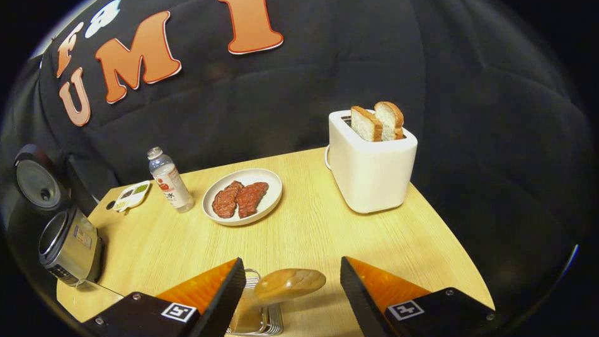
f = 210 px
the table located at <327, 238> distance from lens (cm): 34.2
pixel <213, 225> distance from lens (cm): 41.0
pixel <145, 135> distance from lens (cm): 57.2
pixel <253, 129> distance from lens (cm): 62.0
pixel <179, 87> distance from lens (cm): 50.0
pixel <276, 261> distance from lens (cm): 31.3
straight-line distance pixel <276, 261> to the table located at <327, 238> (cm): 10.3
Euclidean pixel <300, 227>–pixel <253, 129> (cm): 39.4
